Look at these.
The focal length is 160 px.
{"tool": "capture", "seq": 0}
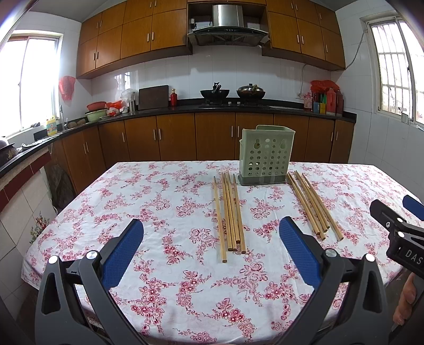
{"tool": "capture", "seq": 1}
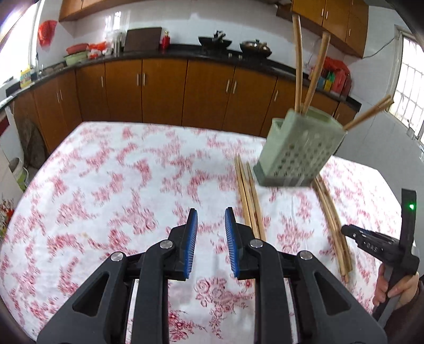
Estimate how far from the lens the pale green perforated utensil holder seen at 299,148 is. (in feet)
About 0.7 ft
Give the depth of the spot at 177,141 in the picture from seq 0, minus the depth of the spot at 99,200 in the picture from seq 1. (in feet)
4.5 ft
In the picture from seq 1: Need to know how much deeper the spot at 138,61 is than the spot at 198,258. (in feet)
About 2.7 ft
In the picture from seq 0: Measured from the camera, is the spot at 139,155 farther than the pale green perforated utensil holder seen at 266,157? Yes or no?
Yes
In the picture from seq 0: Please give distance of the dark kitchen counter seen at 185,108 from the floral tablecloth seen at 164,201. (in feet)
About 4.6 ft
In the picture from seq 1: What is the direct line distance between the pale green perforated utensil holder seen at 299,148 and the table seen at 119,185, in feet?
About 0.9 ft
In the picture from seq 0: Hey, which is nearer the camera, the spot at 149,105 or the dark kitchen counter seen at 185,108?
The dark kitchen counter seen at 185,108
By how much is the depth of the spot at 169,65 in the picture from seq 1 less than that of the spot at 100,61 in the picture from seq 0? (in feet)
0.9 ft
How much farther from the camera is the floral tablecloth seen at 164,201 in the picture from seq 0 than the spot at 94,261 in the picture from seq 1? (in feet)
0.7 ft
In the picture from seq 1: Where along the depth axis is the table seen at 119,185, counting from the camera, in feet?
About 0.7 ft
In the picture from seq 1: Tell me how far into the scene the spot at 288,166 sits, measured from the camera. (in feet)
About 0.8 ft
